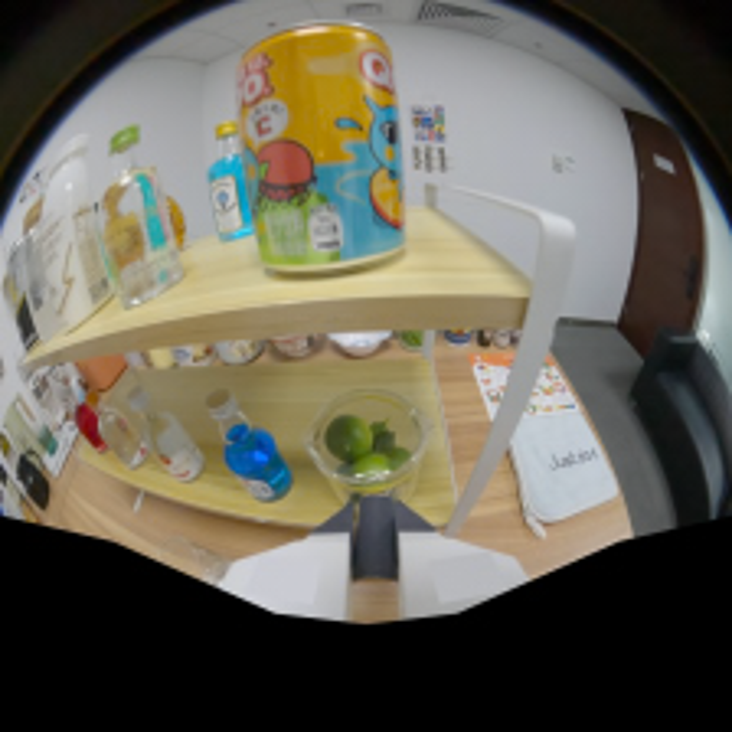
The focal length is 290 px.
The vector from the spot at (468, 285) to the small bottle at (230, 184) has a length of 173 mm.
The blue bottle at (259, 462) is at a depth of 171 mm.
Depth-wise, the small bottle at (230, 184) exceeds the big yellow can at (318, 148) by 88 mm.
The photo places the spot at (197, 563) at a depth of 212 mm.
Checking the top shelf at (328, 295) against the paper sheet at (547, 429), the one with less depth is the top shelf.
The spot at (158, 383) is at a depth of 330 mm.
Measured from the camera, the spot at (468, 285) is 74 mm away.
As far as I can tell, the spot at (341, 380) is 309 mm from the camera.
